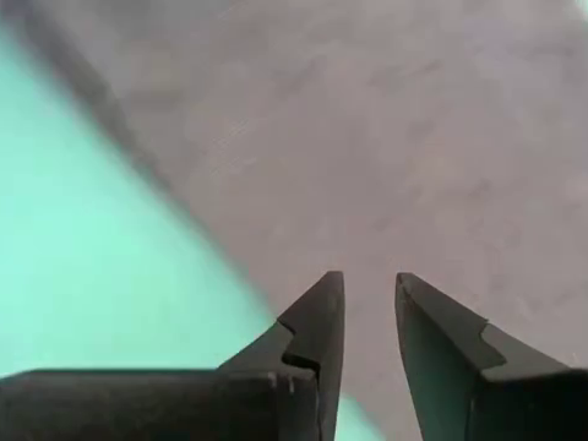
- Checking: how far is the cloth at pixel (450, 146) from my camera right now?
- Roughly 22.4 cm
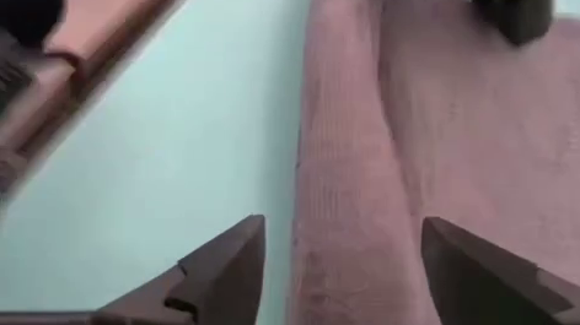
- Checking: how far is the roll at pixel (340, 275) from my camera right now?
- Roughly 14.3 cm
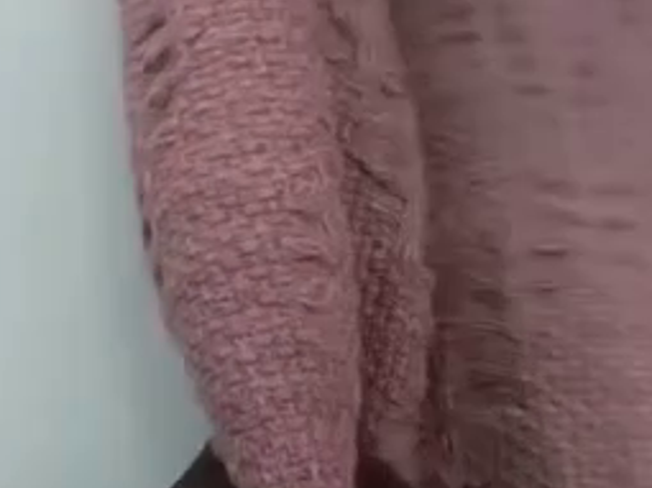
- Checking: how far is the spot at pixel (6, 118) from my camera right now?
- Roughly 15.3 cm
